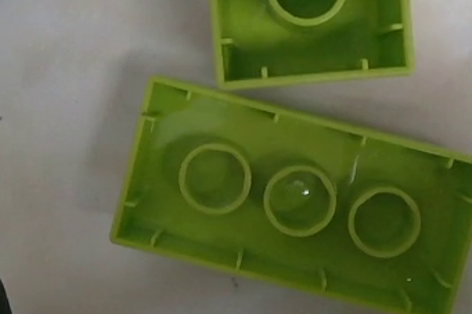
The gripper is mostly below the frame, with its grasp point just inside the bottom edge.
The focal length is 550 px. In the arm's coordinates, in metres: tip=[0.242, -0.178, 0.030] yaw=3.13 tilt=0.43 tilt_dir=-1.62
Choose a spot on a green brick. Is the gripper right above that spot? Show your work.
Green brick: pixel (259, 190)
Going straight down, the gripper lands at: (271, 291)
Gap right in the picture ≈ -0.002 m
Gap up in the picture ≈ 0.018 m
Picture right, in the arm's axes = (cos(yaw), sin(yaw)) = (cos(3.13), sin(3.13)) = (-1.000, 0.012)
Picture up, in the arm's axes = (-sin(yaw), cos(yaw)) = (-0.012, -1.000)
Move = gap right · picture right + gap up · picture up = -0.002 · (-1.000, 0.012) + 0.018 · (-0.012, -1.000) = (0.002, -0.018) m
Goal = tip + move = (0.242, -0.178) + (0.002, -0.018) = (0.244, -0.196) m
Length of the move = √(0.002² + (-0.018)²) = 0.018 m
Lined up (within 0.02 m)? 0.018 < 0.02, so yes
